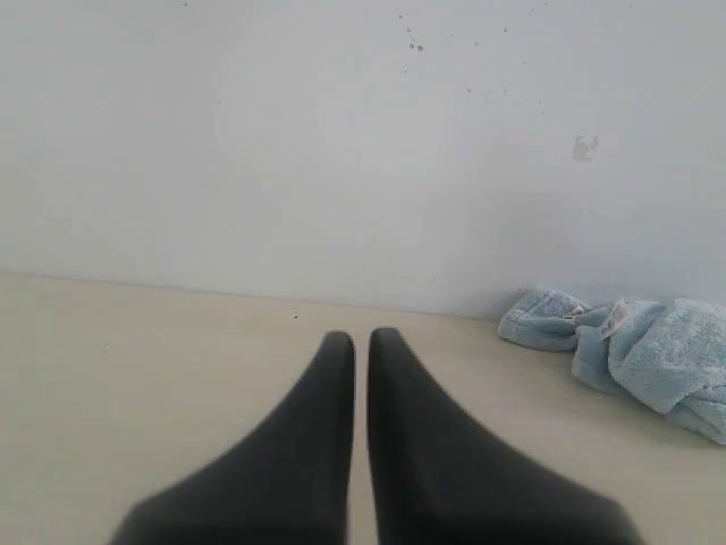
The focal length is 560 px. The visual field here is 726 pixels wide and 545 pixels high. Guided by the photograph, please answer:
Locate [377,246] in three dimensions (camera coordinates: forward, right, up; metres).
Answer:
(0.710, 0.021, 0.001)

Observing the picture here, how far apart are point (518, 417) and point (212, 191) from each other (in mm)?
425

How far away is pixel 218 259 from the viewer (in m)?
0.709

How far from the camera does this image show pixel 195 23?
23.94 inches

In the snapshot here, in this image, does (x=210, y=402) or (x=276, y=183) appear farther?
(x=276, y=183)

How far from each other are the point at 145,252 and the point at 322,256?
22.1cm

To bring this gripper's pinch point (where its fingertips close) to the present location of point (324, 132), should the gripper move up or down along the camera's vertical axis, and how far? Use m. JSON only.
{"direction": "up", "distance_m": 0.167}

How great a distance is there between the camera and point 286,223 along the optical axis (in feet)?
2.278

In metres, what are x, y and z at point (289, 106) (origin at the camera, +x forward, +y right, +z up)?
(0.643, -0.082, 0.162)

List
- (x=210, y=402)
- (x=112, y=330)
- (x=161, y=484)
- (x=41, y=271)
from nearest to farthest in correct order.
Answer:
(x=161, y=484)
(x=210, y=402)
(x=112, y=330)
(x=41, y=271)

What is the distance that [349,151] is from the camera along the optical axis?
665 mm

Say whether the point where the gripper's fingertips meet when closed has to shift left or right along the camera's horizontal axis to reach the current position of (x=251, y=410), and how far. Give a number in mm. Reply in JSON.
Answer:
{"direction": "left", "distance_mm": 99}

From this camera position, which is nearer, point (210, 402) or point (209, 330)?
point (210, 402)

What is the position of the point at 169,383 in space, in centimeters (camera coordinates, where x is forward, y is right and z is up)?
(52.7, -17.9, -12.7)

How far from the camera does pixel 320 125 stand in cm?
65.2

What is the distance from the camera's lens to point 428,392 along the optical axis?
0.289ft

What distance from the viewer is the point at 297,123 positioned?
25.59 inches

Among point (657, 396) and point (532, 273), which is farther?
point (532, 273)

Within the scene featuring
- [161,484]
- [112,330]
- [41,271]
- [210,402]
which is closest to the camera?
[161,484]

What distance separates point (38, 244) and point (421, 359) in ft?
1.601

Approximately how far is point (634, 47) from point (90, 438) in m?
0.675

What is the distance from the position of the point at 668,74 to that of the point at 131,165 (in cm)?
63.5

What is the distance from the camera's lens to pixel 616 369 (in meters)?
0.572

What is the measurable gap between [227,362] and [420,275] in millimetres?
276

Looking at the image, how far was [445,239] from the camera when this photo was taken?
710mm

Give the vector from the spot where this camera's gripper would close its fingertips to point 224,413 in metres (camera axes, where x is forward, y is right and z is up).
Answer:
(0.370, -0.121, -0.113)

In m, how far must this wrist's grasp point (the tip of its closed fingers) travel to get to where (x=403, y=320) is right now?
0.596
